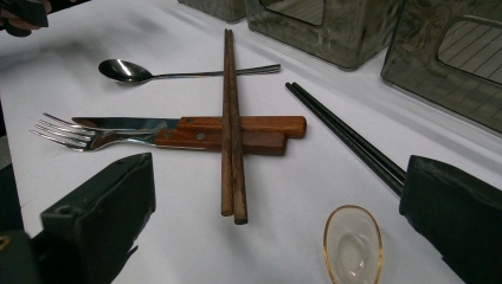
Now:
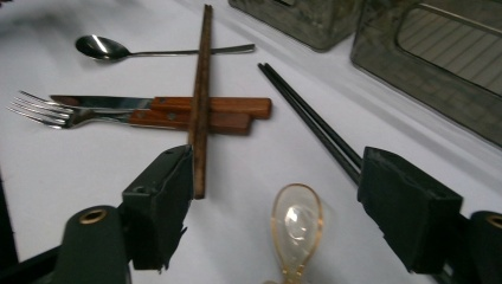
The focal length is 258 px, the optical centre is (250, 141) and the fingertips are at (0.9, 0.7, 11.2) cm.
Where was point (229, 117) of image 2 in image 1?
[262, 136]
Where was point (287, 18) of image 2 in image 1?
[311, 39]
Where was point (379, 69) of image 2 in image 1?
[414, 85]
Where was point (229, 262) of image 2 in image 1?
out of view
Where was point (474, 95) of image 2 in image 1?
out of view
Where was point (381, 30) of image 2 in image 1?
[417, 45]
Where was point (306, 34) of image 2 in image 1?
[332, 54]
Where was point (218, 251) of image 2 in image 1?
out of view
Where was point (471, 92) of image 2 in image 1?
out of view
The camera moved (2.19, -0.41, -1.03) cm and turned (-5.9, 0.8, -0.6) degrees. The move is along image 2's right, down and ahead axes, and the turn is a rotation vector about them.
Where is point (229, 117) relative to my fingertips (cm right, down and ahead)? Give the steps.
Same point in image 1: (262, 136)
Lens distortion: small
Corrected for the turn = (262, 136) rotated by (5.9, -0.8, 0.6) degrees = (259, 109)
Disparity in x = 259 − 229 = 30 px
Pixels from centre = 259 − 250 = 9 px
Depth = (focal length × move right − pixels from centre × move ahead) ÷ disparity = (258 × 2.19 − 9 × (-1.03)) ÷ 30 = (565.02 − (-9.27)) ÷ 30 = 574.29 ÷ 30 = 19.1 cm
Right of the camera = (x − centre x) × depth ÷ focal length = (229 − 250) × 19.1 ÷ 258 = -1.6 cm
Down from the camera = (y − centre y) × depth ÷ focal length = (117 − 141) × 19.1 ÷ 258 = -1.8 cm
Offset = (right, down, depth) − fingertips = (-1.6, -1.8, 19.1) − (0.9, 0.7, 11.2) = (-2.5, -2.5, 7.9) cm
Would the fingertips close on that exact spot? no
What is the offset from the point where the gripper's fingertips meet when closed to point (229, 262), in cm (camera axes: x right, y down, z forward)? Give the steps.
Same point in image 1: out of view, so can't triangulate
Depth by eye ≈ 14.0 cm
Right of the camera = (x − centre x) × depth ÷ focal length = (229 − 250) × 14.0 ÷ 258 = -1.1 cm
Down from the camera = (y − centre y) × depth ÷ focal length = (262 − 141) × 14.0 ÷ 258 = 6.6 cm
Offset = (right, down, depth) − fingertips = (-1.1, 6.6, 14.0) − (0.9, 0.7, 11.2) = (-2.0, 5.9, 2.8) cm
Would the fingertips close on that exact spot? no
